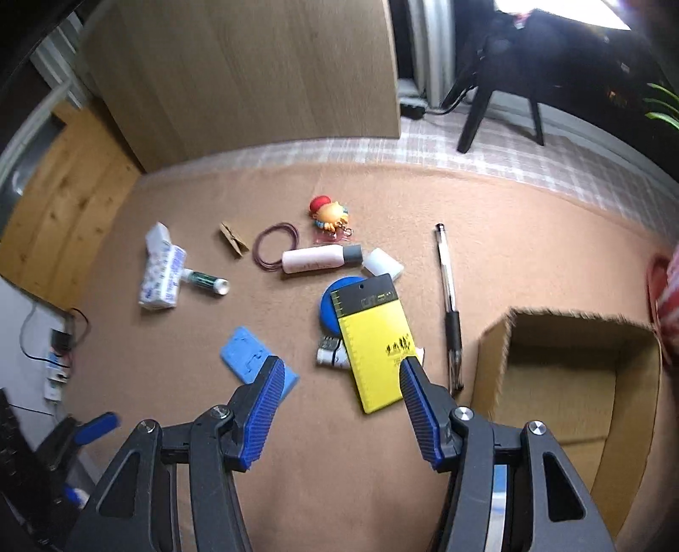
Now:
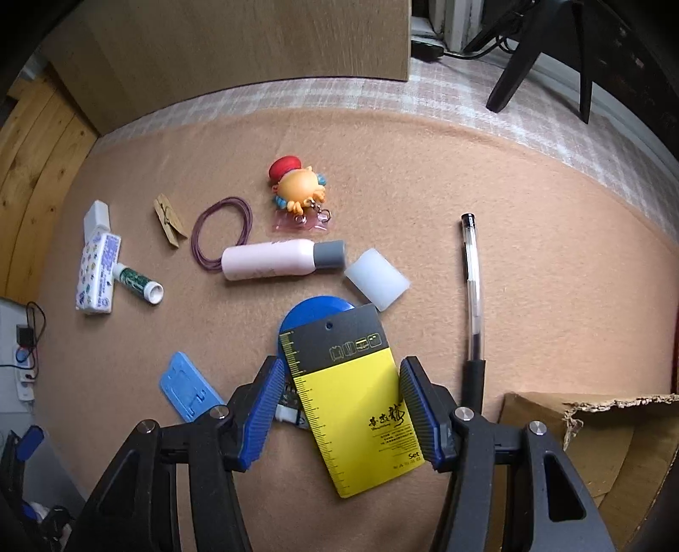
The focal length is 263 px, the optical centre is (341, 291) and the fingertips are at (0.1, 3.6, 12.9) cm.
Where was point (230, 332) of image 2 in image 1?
[283, 308]
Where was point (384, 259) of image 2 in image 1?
[387, 255]
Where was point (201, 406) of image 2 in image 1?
[256, 365]
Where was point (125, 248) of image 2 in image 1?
[191, 258]
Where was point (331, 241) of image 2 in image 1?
[354, 245]
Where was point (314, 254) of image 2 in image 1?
[343, 253]
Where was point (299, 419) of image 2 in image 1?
[334, 358]
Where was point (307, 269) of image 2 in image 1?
[339, 262]
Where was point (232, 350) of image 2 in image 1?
[285, 319]
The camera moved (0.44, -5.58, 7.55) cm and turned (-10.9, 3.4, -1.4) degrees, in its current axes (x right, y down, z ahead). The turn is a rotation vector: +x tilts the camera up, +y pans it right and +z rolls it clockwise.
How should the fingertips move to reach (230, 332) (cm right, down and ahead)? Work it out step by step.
Match in image 1: (283, 308)
Lens distortion: small
Corrected for the turn = (283, 308) rotated by (10.9, -3.4, 1.4) degrees = (266, 256)
Parallax in y = 256 - 332 = -76 px
Pixels from centre = 256 - 291 = -35 px
Depth = (focal length * move down - pixels from centre * move ahead) / parallax = (263 * (-5.58) - (-35) * 7.55) / (-76) = (-1467.54 - (-264.25)) / (-76) = -1203.29 / (-76) = 15.8 cm
Right of the camera ≈ -7.2 cm
Down from the camera ≈ 2.7 cm
From the fingertips = (right, down, depth) - fingertips = (-7.2, 2.7, 15.8) - (0.1, 3.6, 12.9) = (-7.3, -0.9, 2.9) cm
Between the fingers? no
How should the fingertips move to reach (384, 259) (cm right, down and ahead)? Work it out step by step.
Match in image 1: (387, 255)
Lens distortion: small
Corrected for the turn = (387, 255) rotated by (10.9, -3.4, 1.4) degrees = (374, 204)
Parallax in y = 204 - 259 = -55 px
Pixels from centre = 204 - 291 = -87 px
Depth = (focal length * move down - pixels from centre * move ahead) / parallax = (263 * (-5.58) - (-87) * 7.55) / (-55) = (-1467.54 - (-656.85)) / (-55) = -810.69 / (-55) = 14.7 cm
Right of the camera = (x - centre x) * depth / focal length = (384 - 341) * 14.7 / 263 = 2.4 cm
Down from the camera = (y - centre y) * depth / focal length = (259 - 291) * 14.7 / 263 = -1.8 cm
From the fingertips = (right, down, depth) - fingertips = (2.4, -1.8, 14.7) - (0.1, 3.6, 12.9) = (2.3, -5.4, 1.8) cm
Between the fingers? no
